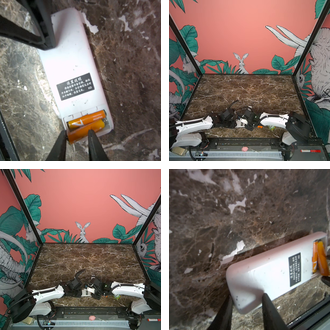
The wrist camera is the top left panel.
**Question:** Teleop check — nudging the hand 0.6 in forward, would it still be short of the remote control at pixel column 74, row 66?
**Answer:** yes

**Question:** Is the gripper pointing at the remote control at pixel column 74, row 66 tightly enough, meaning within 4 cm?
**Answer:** no

